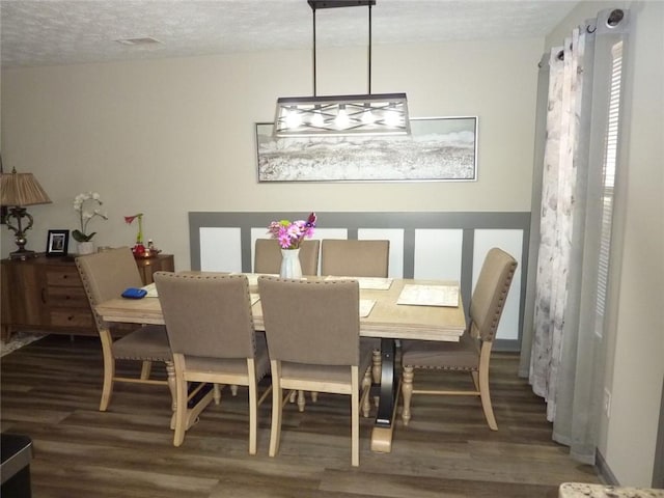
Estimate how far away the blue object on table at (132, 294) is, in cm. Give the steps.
Edges: (122, 292), (147, 294)
True size ≈ 14.9 cm
Size in pixels = √((147 - 122)² + (294 - 292)²) = 25 px
Focal length ≈ 500 px
Distance = focal length × true size / size in pixels = 500 × 14.9 / 25 = 298.0 cm
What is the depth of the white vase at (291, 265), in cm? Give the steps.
Edges: (291, 249), (291, 279)
True size ≈ 17.7 cm
Size in pixels = 279 - 249 = 30 px
Distance = focal length × true size / size in pixels = 500 × 17.7 / 30 = 295.0 cm
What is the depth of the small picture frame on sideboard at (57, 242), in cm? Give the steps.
Edges: (57, 229), (57, 256)
True size ≈ 24.6 cm
Size in pixels = 256 - 229 = 27 px
Distance = focal length × true size / size in pixels = 500 × 24.6 / 27 = 455.6 cm
